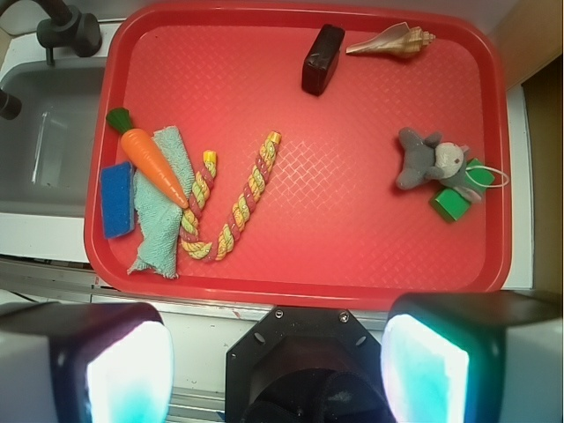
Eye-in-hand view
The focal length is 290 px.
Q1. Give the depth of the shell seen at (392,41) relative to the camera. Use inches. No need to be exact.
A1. About 11 inches

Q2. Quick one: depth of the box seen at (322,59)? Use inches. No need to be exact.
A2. About 10 inches

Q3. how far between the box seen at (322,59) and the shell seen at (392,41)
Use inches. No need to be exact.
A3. About 3 inches

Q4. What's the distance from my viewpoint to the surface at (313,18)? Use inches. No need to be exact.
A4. About 12 inches

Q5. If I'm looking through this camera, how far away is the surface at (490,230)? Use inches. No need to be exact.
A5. About 11 inches

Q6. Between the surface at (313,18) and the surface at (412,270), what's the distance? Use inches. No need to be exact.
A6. About 11 inches

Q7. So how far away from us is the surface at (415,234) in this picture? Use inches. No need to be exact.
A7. About 11 inches

